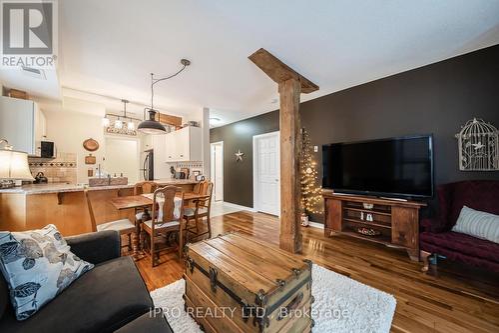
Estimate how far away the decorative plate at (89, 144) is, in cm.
418.0
